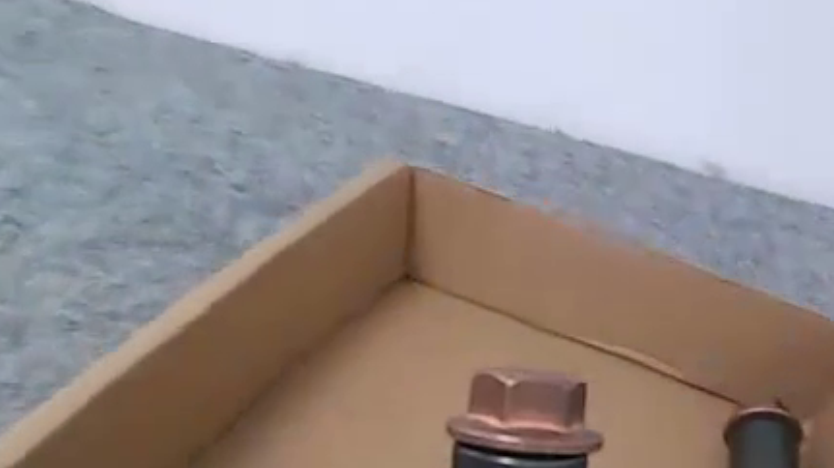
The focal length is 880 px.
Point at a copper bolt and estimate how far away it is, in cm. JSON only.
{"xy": [523, 409], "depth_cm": 12.0}
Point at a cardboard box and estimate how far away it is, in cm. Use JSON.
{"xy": [291, 393], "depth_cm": 30.5}
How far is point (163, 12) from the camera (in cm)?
50.3
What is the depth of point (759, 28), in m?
0.424
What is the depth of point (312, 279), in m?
0.302
